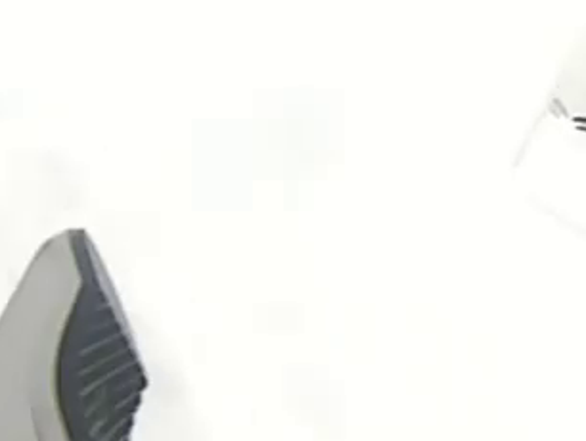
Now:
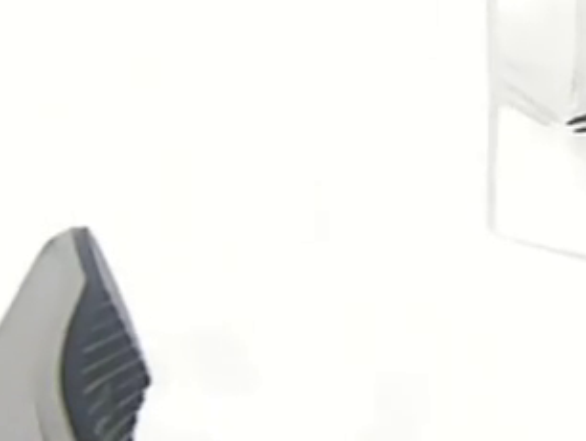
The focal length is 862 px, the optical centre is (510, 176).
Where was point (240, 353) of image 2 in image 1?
[169, 213]
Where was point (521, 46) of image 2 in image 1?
[557, 47]
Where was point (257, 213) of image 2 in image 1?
[251, 97]
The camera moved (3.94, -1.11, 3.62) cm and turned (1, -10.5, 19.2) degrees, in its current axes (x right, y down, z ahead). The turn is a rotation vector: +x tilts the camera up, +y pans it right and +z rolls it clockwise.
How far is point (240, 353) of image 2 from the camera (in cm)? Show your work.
Match in image 1: (169, 213)
Lens distortion: small
Without the rotation = (169, 213) rotated by (-1, 10.5, -19.2) degrees = (369, 305)
Parallax in x = 369 − 240 = 129 px
Pixels from centre = 369 − 510 = -141 px
Depth = (focal length × move right − pixels from centre × move ahead) ÷ parallax = (862 × 3.94 − (-141) × 3.62) ÷ 129 = (3396.28 − (-510.42)) ÷ 129 = 3906.7 ÷ 129 = 30.3 cm
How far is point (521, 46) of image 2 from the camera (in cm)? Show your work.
Match in image 1: (557, 47)
Lens distortion: small
Without the rotation = (557, 47) rotated by (-1, 10.5, -19.2) degrees = (671, 24)
Parallax in x = 671 − 521 = 150 px
Pixels from centre = 671 − 510 = 161 px
Depth = (focal length × move right − pixels from centre × move ahead) ÷ parallax = (862 × 3.94 − 161 × 3.62) ÷ 150 = (3396.28 − 582.82) ÷ 150 = 2813.46 ÷ 150 = 18.8 cm
